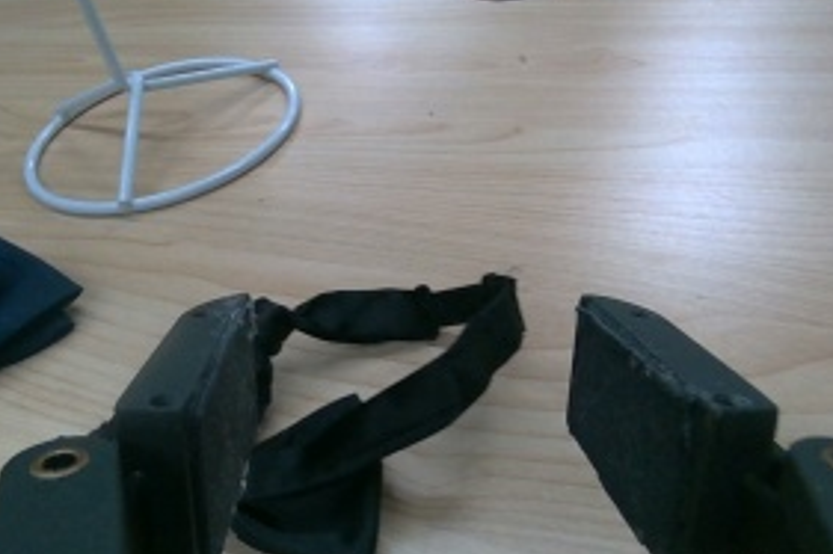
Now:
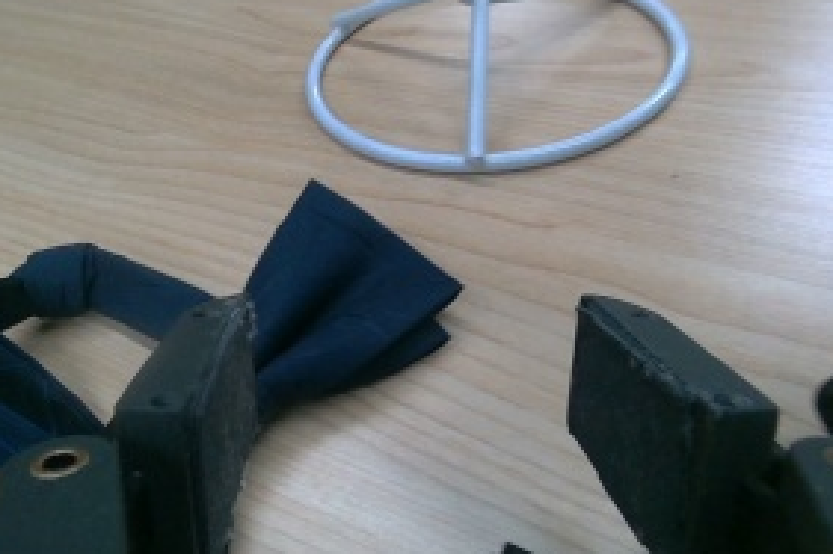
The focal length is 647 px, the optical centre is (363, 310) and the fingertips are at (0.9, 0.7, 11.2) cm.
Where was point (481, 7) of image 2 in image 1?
[135, 94]
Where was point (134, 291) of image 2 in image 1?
out of view
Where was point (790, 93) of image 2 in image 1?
[354, 137]
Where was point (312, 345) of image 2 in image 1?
out of view
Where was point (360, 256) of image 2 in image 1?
[5, 274]
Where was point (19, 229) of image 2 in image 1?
out of view
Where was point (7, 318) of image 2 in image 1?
out of view
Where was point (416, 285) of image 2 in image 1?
[45, 290]
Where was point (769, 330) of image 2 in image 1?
[283, 292]
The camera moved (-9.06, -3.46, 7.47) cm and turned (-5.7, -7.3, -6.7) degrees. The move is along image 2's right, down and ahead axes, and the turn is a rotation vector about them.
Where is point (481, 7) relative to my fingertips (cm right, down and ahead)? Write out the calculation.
Match in image 1: (135, 94)
Lens distortion: small
Without the rotation = (135, 94) rotated by (5.7, 7.3, 6.7) degrees = (247, 8)
Disparity in x = 247 - 481 = -234 px
Pixels from centre = 247 - 363 = -116 px
Depth = (focal length × move right - pixels from centre × move ahead) / disparity = (647 × (-9.06) - (-116) × 7.47) / (-234) = (-5861.82 - (-866.52)) / (-234) = -4995.3 / (-234) = 21.3 cm
Right of the camera = (x - centre x) × depth / focal length = (481 - 363) × 21.3 / 647 = 3.9 cm
Down from the camera = (y - centre y) × depth / focal length = (7 - 310) × 21.3 / 647 = -10.0 cm
Offset = (right, down, depth) - fingertips = (3.9, -10.0, 21.3) - (0.9, 0.7, 11.2) = (3.0, -10.7, 10.1) cm
Between the fingers? no
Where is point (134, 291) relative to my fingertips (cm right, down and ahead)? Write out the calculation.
Match in image 1: out of view, so can't triangulate
Depth by eye ≈ 18.0 cm
Right of the camera = (x - centre x) × depth / focal length = (134 - 363) × 18.0 / 647 = -6.4 cm
Down from the camera = (y - centre y) × depth / focal length = (291 - 310) × 18.0 / 647 = -0.5 cm
Offset = (right, down, depth) - fingertips = (-6.4, -0.5, 18.0) - (0.9, 0.7, 11.2) = (-7.3, -1.2, 6.8) cm
Between the fingers? no
